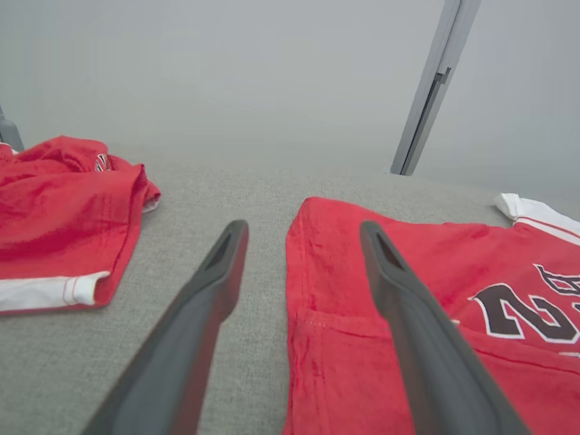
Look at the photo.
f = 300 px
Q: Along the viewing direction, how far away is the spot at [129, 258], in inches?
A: 9 in.
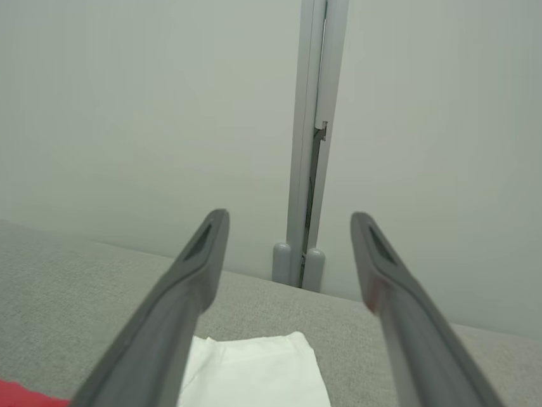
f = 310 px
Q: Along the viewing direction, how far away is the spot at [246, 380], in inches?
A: 10 in.
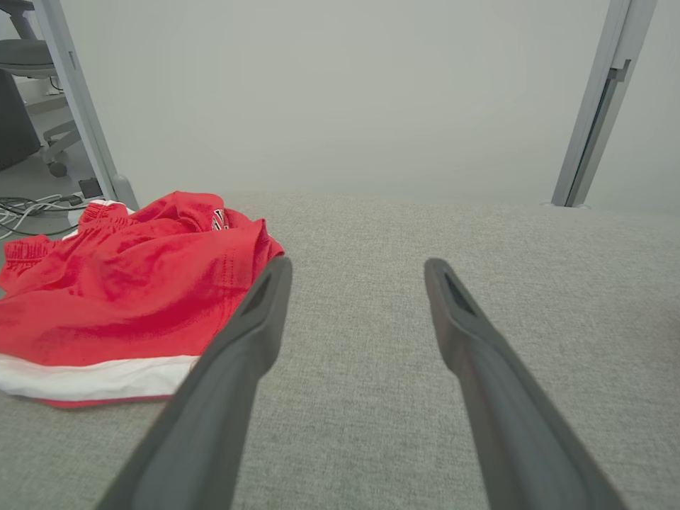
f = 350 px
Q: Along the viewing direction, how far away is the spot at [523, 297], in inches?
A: 10 in.
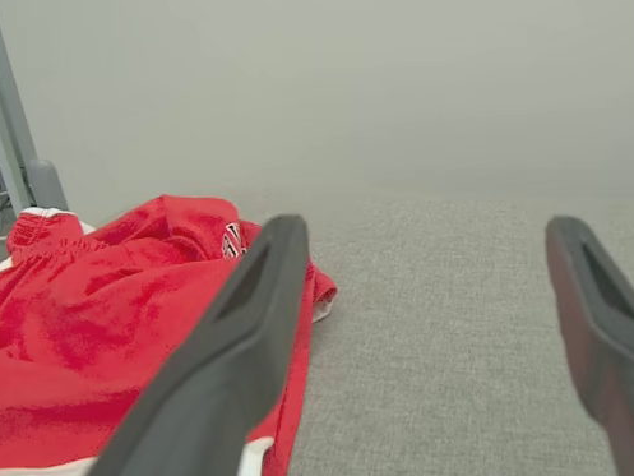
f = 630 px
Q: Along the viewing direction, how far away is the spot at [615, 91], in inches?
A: 26 in.
